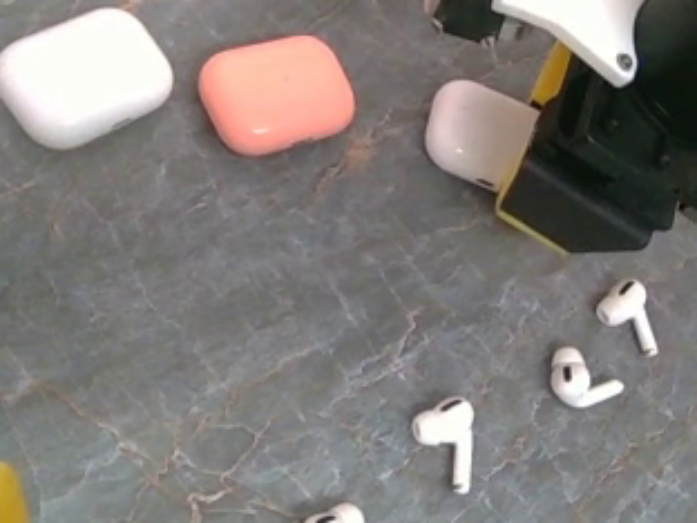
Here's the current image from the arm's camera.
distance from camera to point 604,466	0.347 meters
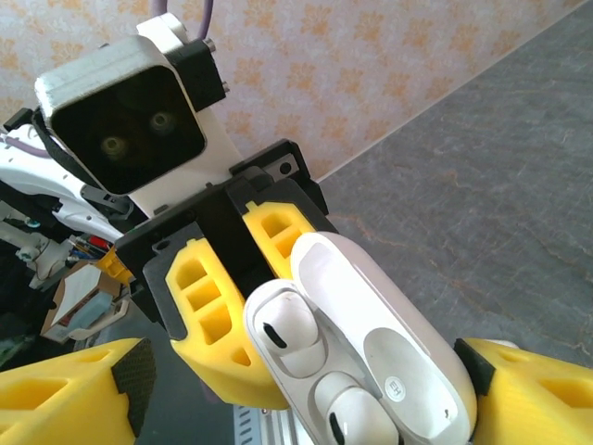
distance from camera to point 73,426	0.063 meters
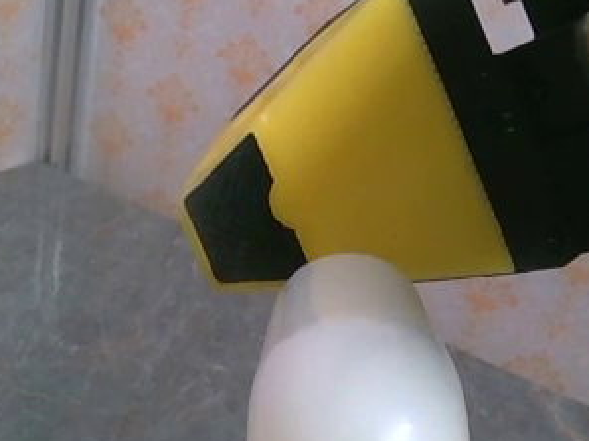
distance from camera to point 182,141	0.805 meters
